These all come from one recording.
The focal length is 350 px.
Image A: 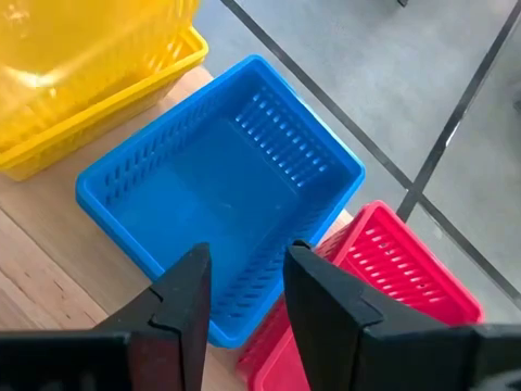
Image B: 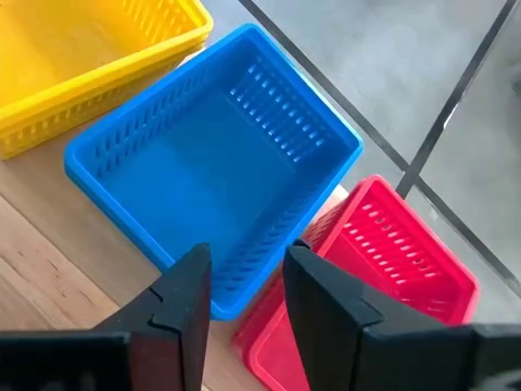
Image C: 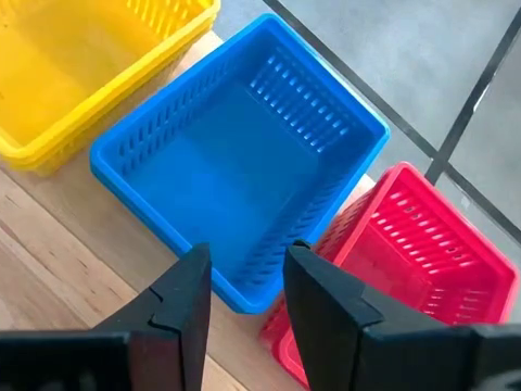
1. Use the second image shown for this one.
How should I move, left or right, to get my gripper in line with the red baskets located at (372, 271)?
right
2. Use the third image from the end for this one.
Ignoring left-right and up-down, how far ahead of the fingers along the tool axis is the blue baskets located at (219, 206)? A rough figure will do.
14 centimeters
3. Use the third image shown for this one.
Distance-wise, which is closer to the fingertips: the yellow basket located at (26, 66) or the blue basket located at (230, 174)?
the blue basket
